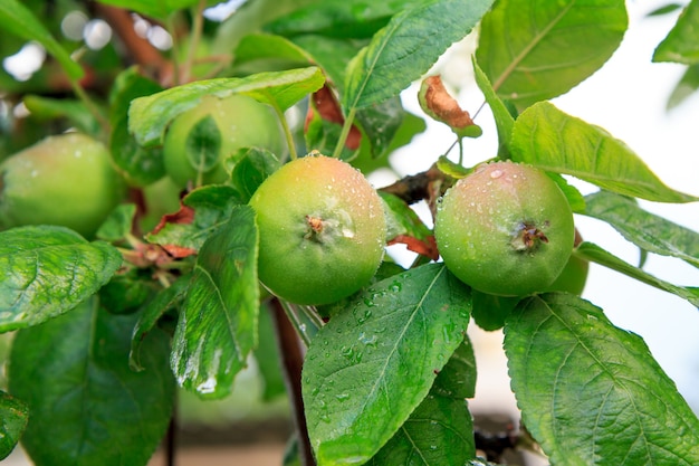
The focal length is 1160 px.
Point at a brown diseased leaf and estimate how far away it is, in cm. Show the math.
Position in the image: (333, 115)
Edges: (314, 93), (358, 148)
Apparent span = √((358 - 314)² + (148 - 93)²) = 70 px
Actual span ≈ 2.5 cm
Depth = focal length · actual span / apparent span = 1160 · 2.5 / 70 = 41.4 cm
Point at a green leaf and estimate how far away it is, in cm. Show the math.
Position in the image: (191, 94)
Edges: (128, 119), (321, 74)
Apparent span = √((321 - 128)² + (119 - 74)²) = 198 px
Actual span ≈ 5.5 cm
Depth = focal length · actual span / apparent span = 1160 · 5.5 / 198 = 32.2 cm
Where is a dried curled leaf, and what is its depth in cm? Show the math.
Position in the image: (446, 107)
Edges: (422, 84), (477, 136)
Apparent span = √((477 - 422)² + (136 - 84)²) = 76 px
Actual span ≈ 2.4 cm
Depth = focal length · actual span / apparent span = 1160 · 2.4 / 76 = 36.6 cm
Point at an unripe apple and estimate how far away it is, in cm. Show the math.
Position in the image: (318, 230)
Edges: (317, 304), (318, 157)
Apparent span = √((318 - 317)² + (304 - 157)²) = 147 px
Actual span ≈ 4.2 cm
Depth = focal length · actual span / apparent span = 1160 · 4.2 / 147 = 33.1 cm
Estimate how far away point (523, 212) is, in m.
0.33
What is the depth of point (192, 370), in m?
0.31
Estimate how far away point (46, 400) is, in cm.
43.9
